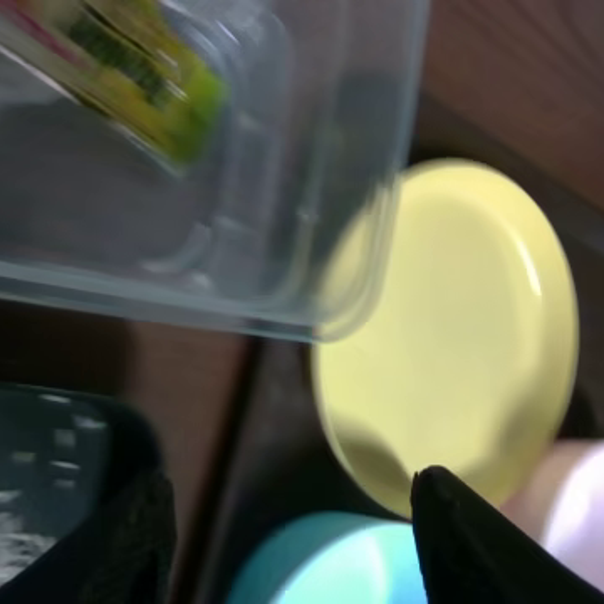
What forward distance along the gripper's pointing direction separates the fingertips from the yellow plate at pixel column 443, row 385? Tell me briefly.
Still 18.1 cm.
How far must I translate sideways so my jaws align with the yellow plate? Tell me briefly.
Looks like 8.6 cm to the right.
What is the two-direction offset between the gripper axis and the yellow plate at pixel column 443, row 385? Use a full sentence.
It's 8.6 cm to the right and 10.2 cm down in the gripper's frame.
